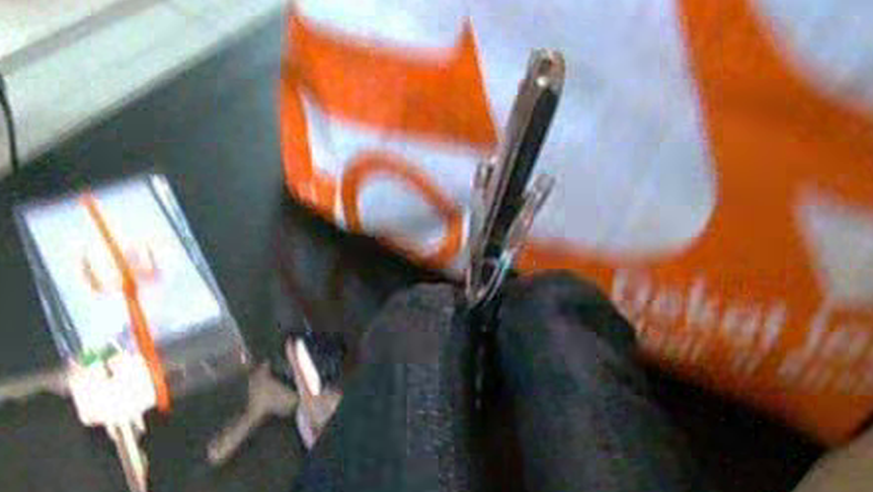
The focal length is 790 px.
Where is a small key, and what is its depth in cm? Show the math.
Location: (273, 400)
Opposite edges: (210, 460), (281, 384)
Apparent size = sqrt((281 - 210)^2 + (460 - 384)^2) = 104 px
Real size: about 3.8 cm
Depth = focal length * real size / apparent size = 790 * 3.8 / 104 = 28.9 cm
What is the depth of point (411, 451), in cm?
6.3
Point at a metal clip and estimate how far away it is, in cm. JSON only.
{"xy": [510, 198], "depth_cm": 9.2}
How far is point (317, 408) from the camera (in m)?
0.290
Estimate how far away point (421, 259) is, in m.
0.337
